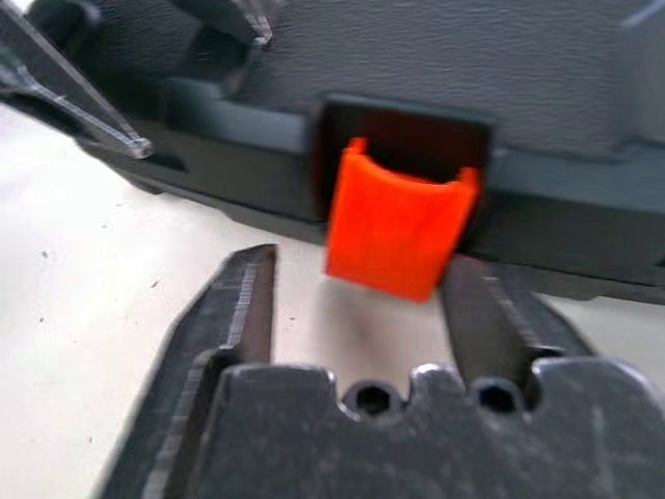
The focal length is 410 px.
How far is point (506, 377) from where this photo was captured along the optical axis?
7.6cm

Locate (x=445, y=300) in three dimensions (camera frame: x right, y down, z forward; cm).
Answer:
(3.0, 1.3, 10.3)

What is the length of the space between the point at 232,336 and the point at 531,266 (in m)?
0.070

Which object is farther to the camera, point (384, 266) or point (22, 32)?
point (384, 266)

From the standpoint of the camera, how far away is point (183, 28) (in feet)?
0.347

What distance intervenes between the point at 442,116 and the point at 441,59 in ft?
0.069

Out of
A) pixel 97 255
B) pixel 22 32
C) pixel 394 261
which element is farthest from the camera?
pixel 97 255

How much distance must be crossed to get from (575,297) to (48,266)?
0.168 meters

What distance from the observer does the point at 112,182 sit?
155 millimetres

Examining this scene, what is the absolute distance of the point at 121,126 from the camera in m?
0.081

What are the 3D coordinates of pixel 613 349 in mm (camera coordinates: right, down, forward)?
(76, 27, 105)

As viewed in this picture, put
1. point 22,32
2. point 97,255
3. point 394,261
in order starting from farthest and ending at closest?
point 97,255 → point 394,261 → point 22,32

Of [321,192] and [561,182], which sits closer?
[561,182]

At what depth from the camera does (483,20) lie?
94 mm

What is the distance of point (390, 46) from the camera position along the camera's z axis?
94mm

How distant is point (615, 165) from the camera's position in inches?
3.00

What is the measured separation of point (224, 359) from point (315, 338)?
53 millimetres

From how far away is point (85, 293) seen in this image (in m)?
0.134

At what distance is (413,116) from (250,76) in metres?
0.043

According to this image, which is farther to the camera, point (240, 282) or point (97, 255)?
point (97, 255)

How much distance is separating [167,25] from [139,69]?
15mm

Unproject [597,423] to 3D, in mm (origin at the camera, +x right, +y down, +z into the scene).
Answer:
(38, 24, 56)

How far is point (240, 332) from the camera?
0.067 meters
